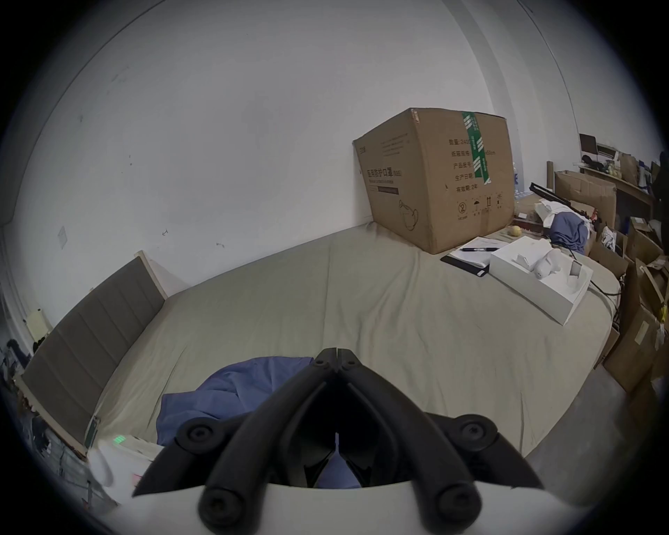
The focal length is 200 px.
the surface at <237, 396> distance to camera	328mm.
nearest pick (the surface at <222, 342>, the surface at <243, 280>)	The surface at <222, 342>.
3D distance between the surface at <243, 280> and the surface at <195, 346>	429mm.
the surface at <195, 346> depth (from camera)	517mm.
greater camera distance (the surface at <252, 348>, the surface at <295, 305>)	The surface at <295, 305>.
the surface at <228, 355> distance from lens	456mm.
